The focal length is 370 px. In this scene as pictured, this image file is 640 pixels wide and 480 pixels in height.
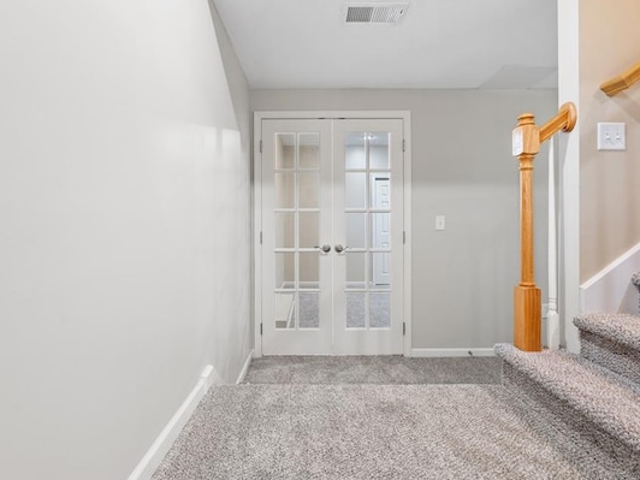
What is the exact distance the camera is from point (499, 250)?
3180 millimetres

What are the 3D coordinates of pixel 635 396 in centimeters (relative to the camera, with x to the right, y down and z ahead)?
(96, 48, 118)

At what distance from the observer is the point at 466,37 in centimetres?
228

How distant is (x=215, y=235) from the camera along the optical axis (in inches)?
73.4

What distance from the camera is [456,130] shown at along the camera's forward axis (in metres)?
3.13

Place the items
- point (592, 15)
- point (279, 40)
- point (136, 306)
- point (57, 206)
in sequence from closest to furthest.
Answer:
1. point (57, 206)
2. point (136, 306)
3. point (592, 15)
4. point (279, 40)

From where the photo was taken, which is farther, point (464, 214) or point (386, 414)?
point (464, 214)

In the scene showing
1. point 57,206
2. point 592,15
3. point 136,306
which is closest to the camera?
point 57,206

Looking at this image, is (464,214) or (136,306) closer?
(136,306)

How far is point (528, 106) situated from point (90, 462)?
3.63 m

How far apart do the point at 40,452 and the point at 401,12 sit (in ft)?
7.53

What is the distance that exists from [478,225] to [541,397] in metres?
2.02

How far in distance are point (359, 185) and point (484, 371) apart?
1.74m

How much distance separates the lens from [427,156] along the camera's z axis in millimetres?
3119

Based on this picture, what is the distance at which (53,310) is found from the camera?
68 cm

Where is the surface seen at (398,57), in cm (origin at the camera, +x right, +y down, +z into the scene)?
(53, -124, 251)

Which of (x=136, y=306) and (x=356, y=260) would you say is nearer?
(x=136, y=306)

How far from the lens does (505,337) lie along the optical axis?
10.4 ft

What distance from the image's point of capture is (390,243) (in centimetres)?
314

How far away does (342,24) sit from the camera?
209cm

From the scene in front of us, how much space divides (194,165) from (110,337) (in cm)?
82

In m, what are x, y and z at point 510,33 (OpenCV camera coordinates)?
(1.13, -1.23, 2.23)

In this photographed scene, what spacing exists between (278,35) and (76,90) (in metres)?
1.75
